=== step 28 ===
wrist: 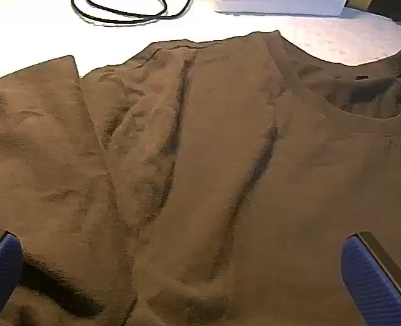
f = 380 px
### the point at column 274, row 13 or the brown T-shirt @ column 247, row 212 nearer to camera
the brown T-shirt @ column 247, row 212

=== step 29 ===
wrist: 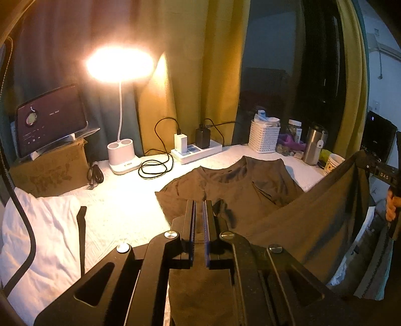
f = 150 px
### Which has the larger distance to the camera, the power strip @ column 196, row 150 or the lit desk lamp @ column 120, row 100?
the power strip

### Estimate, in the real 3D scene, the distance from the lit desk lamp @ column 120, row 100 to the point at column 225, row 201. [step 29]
40.1 cm

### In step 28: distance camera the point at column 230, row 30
33.6 cm

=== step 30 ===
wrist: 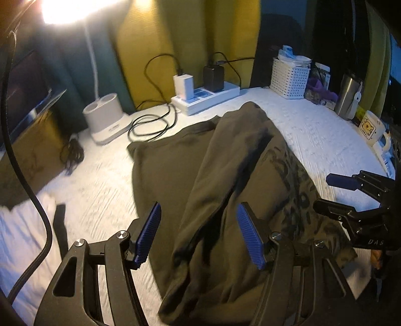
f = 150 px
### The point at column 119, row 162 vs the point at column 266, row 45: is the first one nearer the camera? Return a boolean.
true

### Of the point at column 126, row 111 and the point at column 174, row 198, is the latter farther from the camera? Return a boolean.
false

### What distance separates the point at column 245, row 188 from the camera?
18.3 cm

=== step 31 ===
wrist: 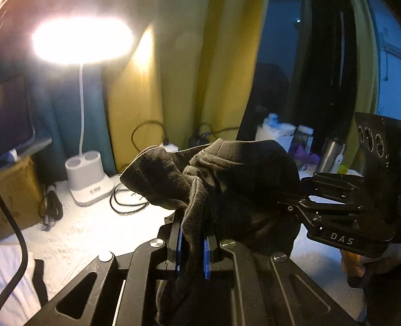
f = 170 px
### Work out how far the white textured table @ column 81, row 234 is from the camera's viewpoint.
21.9 cm

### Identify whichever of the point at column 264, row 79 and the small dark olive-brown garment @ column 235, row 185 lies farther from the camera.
the point at column 264, row 79

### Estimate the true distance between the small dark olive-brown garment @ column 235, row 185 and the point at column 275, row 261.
8.6 cm

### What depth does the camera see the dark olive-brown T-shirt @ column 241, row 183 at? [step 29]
42.3 cm

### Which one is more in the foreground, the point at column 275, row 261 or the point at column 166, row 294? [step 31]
the point at column 275, row 261

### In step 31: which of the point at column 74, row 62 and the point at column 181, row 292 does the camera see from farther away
the point at column 74, row 62

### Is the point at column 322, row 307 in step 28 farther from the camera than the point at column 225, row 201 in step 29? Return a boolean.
false

